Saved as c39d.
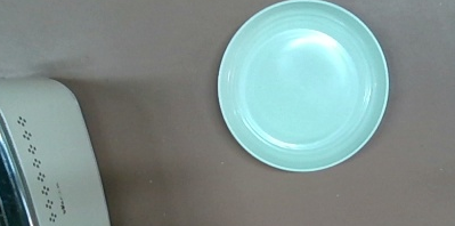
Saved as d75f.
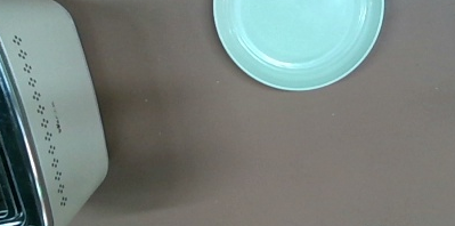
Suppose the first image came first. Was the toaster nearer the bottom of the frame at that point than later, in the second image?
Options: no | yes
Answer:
yes
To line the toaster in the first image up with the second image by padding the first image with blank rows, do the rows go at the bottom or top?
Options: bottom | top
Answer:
bottom
